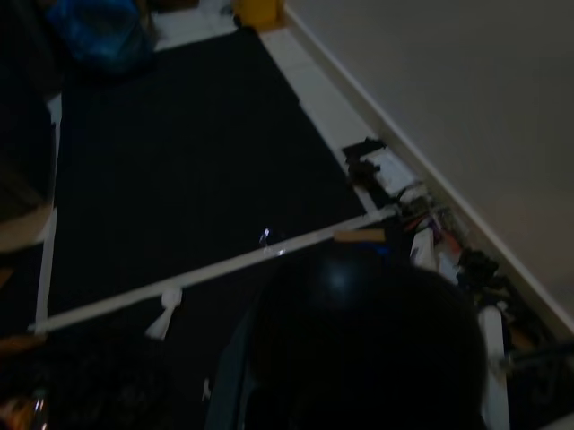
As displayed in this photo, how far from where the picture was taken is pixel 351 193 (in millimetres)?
1077

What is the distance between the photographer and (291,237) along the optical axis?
1.001 m

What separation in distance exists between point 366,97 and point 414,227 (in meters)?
0.501

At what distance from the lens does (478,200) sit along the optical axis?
2.796 feet

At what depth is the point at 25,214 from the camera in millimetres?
1131

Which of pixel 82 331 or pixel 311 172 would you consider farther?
pixel 311 172

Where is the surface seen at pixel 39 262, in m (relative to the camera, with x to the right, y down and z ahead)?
(-0.700, 0.133, 1.023)

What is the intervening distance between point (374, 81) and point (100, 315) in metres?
1.019

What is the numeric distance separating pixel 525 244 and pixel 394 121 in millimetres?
510

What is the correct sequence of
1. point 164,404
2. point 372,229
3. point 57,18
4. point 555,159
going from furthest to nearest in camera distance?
1. point 57,18
2. point 372,229
3. point 164,404
4. point 555,159

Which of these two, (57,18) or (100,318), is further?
(57,18)

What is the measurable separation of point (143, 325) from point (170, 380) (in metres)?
0.155

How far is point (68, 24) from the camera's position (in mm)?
1430

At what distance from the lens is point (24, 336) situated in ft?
2.844

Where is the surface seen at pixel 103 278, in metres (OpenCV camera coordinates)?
(-0.494, 0.168, 0.975)

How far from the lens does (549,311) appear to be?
73.5 centimetres

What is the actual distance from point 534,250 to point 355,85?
76.8cm

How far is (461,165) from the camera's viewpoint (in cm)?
87.1

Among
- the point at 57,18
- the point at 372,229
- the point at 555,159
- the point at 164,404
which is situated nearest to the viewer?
the point at 555,159

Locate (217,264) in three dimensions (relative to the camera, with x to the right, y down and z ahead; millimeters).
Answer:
(-187, 130, 970)

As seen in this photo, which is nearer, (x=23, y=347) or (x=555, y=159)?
(x=555, y=159)

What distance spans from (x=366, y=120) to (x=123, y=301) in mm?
930

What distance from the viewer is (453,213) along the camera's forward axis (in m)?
0.923
